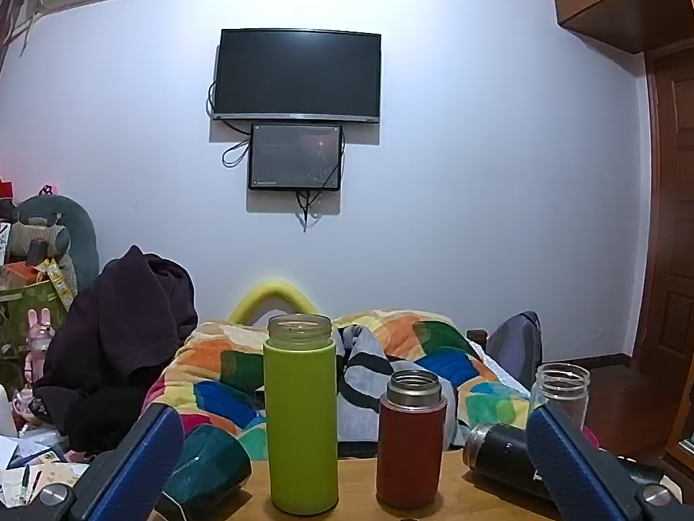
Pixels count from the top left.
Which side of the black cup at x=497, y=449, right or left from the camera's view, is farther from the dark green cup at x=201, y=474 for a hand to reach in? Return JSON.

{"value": "right"}

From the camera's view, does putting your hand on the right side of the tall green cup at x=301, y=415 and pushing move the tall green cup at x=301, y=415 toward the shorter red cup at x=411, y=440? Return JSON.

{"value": "no"}

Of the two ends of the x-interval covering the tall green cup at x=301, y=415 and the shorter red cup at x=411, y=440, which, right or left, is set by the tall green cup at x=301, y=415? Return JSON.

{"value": "left"}

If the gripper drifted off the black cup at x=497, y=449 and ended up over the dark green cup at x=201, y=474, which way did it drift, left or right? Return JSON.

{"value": "left"}

